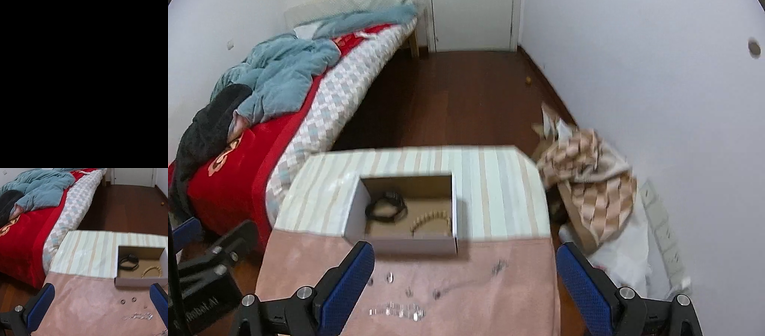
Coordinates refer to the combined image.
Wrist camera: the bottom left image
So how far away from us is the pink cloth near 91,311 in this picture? 32.0cm
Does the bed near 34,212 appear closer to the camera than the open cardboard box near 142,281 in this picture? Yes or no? no
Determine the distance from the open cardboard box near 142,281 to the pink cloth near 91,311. 17.7cm
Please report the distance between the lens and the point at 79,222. 66.4cm
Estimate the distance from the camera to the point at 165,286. 31.0cm
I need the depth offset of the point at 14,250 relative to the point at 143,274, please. 15.6cm
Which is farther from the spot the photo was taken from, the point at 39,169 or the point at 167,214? the point at 39,169
